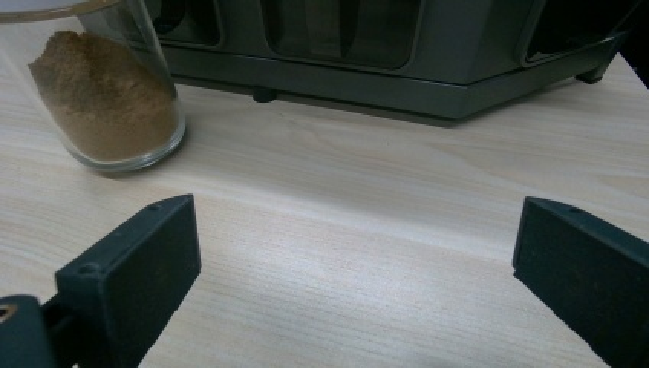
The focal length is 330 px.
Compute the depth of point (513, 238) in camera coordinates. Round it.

16 centimeters

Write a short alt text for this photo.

Open gripper jaws over a pale wood-grain tabletop, with a container of brown powder and a dark piece of equipment behind.

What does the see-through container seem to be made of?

Clear glass, or possibly clear plastic

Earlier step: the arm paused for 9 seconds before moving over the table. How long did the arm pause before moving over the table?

9 seconds

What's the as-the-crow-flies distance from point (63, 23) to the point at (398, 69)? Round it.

17 centimeters

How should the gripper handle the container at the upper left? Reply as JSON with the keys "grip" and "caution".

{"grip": "close gently around the sides and keep it upright", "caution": "it looks breakable and the loose contents could spill if it tips"}

